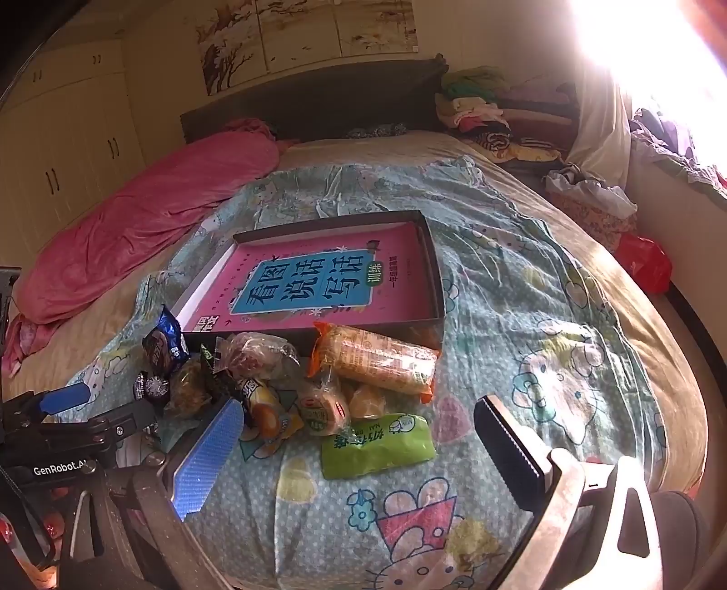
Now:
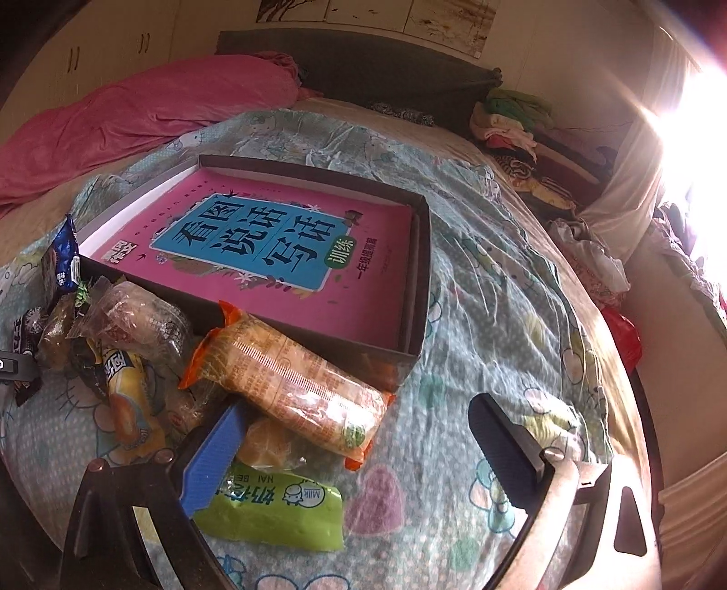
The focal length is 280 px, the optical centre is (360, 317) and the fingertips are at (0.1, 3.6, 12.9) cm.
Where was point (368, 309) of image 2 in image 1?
[407, 304]
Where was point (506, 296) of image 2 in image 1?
[504, 261]
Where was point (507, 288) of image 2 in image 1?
[504, 255]
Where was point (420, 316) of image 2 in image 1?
[441, 296]
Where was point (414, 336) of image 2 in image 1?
[440, 308]
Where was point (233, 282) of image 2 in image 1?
[309, 317]
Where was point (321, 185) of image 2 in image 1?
[340, 229]
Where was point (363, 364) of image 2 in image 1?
[413, 334]
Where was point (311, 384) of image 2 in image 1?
[386, 352]
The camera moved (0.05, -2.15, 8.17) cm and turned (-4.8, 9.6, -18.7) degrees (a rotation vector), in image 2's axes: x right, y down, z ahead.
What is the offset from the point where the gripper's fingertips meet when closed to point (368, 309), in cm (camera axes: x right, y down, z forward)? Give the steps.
In image 1: (407, 304)
Lens distortion: small
With the camera's turn undone = (407, 304) rotated by (4.8, -9.6, 18.7) degrees = (366, 289)
Disparity in y = 289 - 309 = -20 px
Pixels from centre = 289 - 317 = -28 px
Depth = (focal length * move down - pixels from centre * move ahead) / disparity = (280 * (-2.15) - (-28) * 8.17) / (-20) = (-602 - (-228.76)) / (-20) = -373.24 / (-20) = 18.7 cm
Right of the camera = (x - centre x) * depth / focal length = (368 - 360) * 18.7 / 280 = 0.5 cm
Down from the camera = (y - centre y) * depth / focal length = (309 - 317) * 18.7 / 280 = -0.5 cm
From the fingertips = (right, down, depth) - fingertips = (0.5, -0.5, 18.7) - (0.1, 3.6, 12.9) = (0.4, -4.1, 5.8) cm
If I closed now, would that point be between the fingertips? no
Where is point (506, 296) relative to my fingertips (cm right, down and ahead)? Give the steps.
In image 1: (504, 261)
Lens distortion: too large to triangulate
Depth by eye ≈ 23.4 cm
Right of the camera ≈ 13.6 cm
Down from the camera ≈ -2.0 cm
From the fingertips = (right, down, depth) - fingertips = (13.6, -2.0, 23.4) - (0.1, 3.6, 12.9) = (13.5, -5.6, 10.5) cm
If I closed now, would that point be between the fingertips? no
